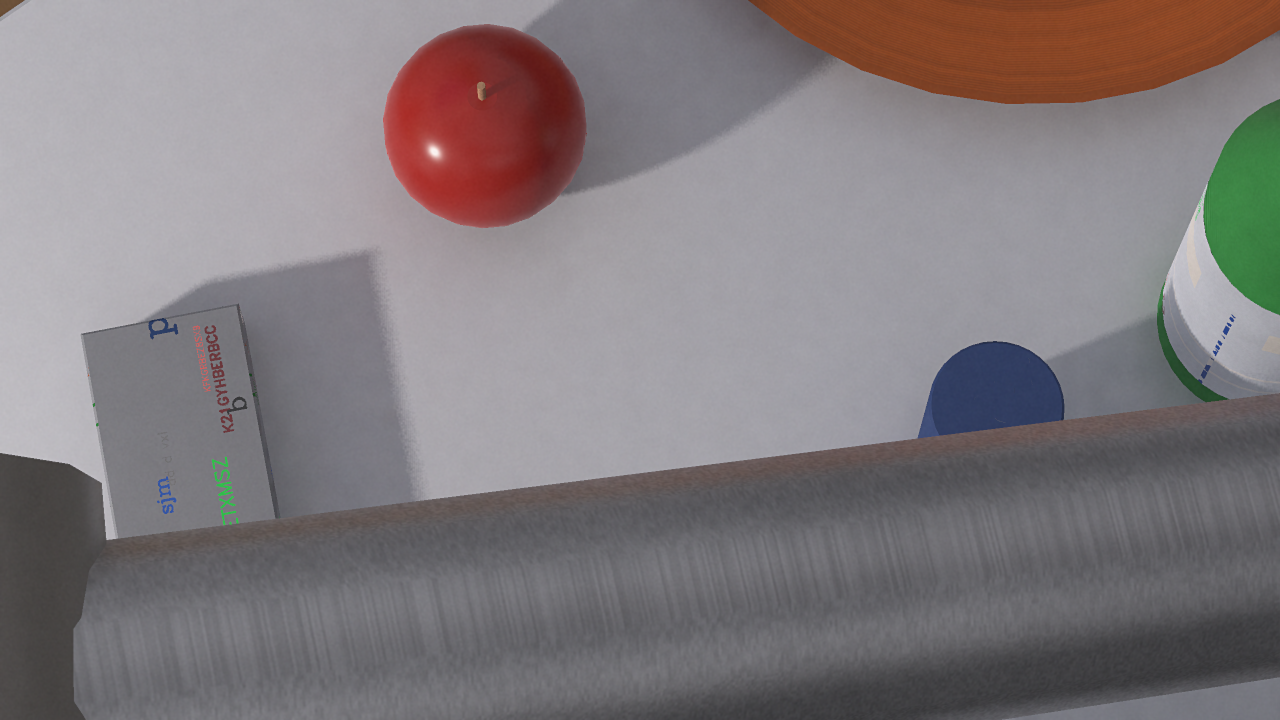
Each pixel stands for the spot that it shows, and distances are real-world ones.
From point (x=218, y=494) to point (x=889, y=670) it is thirty-seven centimetres.
The camera is separated from point (x=218, y=494) by one hundred thirty-one centimetres.
Point (x=405, y=172) appears at a camera distance of one hundred thirty-two centimetres.
